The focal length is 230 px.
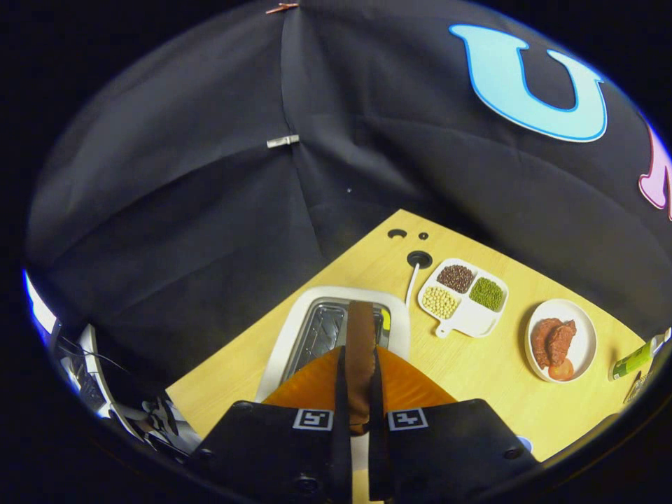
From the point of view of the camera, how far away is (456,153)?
1.416ft

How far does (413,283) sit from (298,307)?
0.264 metres

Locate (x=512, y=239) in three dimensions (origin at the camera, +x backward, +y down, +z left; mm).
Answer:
(-449, -41, -437)

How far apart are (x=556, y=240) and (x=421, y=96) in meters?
0.497

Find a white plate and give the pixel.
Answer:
(586,336)

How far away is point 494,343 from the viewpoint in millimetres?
295

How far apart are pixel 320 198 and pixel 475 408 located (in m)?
0.874

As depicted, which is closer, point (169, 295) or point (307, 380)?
point (307, 380)

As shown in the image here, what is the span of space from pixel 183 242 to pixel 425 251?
2.222 feet

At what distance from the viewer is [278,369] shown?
17.7cm

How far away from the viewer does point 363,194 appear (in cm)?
79.2

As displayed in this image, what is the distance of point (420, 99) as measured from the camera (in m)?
0.391

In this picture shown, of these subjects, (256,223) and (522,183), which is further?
(256,223)

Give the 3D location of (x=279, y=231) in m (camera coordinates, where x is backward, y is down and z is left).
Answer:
(-0.819, -0.087, 0.207)

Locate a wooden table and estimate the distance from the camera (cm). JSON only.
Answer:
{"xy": [475, 381], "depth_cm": 25.2}

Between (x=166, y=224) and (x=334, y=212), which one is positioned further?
(x=334, y=212)

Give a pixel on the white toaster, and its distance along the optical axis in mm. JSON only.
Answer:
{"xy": [297, 329], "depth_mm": 210}

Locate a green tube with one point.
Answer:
(633, 360)

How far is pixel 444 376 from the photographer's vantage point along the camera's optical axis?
0.898 feet

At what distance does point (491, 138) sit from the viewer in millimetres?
342

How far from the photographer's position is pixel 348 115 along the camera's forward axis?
567 millimetres

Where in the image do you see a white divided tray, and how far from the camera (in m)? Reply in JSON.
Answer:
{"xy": [468, 323], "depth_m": 0.325}
